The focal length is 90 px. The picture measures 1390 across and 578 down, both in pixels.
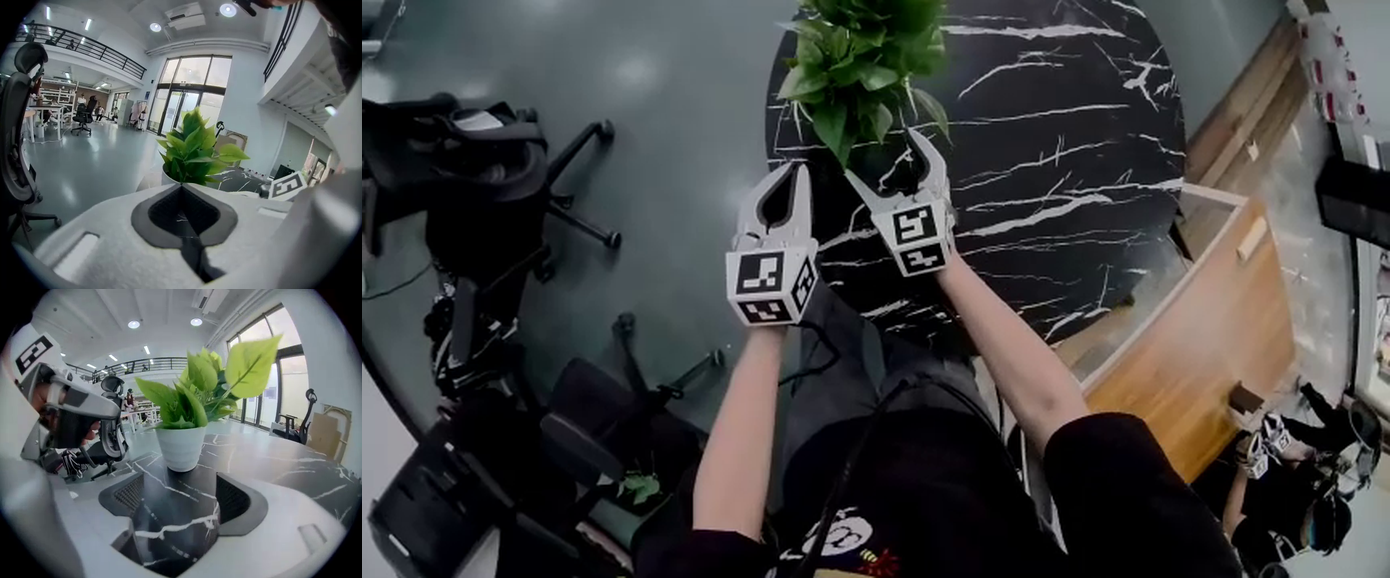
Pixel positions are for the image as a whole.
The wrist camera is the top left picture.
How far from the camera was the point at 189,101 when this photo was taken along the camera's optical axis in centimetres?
361.0

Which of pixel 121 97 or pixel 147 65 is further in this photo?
pixel 121 97

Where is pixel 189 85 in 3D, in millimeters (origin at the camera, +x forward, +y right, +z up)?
(3450, 401, 2633)

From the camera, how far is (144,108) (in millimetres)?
3932

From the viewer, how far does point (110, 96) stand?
558.7 centimetres

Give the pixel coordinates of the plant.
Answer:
(193,149)

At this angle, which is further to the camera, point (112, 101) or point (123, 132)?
point (112, 101)

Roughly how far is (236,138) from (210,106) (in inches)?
64.45

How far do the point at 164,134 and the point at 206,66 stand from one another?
3869 mm

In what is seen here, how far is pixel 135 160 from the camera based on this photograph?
1747 millimetres

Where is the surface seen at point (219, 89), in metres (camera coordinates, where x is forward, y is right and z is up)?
(2.937, 1.528, 2.214)

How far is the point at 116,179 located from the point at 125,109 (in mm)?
4812

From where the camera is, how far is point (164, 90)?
13.435ft

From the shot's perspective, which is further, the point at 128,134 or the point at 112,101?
the point at 112,101

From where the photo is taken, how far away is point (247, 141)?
8.163 feet

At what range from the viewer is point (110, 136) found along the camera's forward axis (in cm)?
239.4

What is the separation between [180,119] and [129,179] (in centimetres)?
324.7

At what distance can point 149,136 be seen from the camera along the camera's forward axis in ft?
12.509
